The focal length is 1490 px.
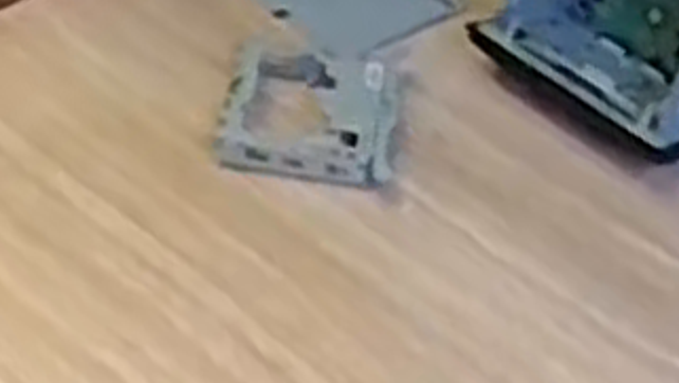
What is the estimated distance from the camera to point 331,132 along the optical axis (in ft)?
3.736

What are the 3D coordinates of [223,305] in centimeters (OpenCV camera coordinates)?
(-8.0, 7.9, 102.4)

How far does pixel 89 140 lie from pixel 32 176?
5.4 cm

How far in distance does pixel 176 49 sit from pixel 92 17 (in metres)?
0.082

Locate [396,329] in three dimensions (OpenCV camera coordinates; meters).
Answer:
(0.039, 0.094, 1.021)

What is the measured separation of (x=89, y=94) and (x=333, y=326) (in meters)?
0.294

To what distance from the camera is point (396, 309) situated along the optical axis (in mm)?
1035

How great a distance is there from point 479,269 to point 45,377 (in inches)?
12.54

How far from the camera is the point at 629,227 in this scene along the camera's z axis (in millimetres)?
1122

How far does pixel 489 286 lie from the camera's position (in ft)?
3.503

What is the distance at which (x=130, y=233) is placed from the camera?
1.066 m

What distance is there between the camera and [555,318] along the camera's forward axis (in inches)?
41.57

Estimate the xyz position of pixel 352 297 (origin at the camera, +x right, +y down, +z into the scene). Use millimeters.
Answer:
(9, 73, 1032)

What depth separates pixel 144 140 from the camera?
1129mm

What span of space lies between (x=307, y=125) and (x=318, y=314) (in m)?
0.181

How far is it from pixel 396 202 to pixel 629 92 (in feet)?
0.682

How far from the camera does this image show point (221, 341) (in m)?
1.007

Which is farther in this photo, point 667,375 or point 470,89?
point 470,89

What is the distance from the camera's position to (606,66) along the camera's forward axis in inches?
46.88
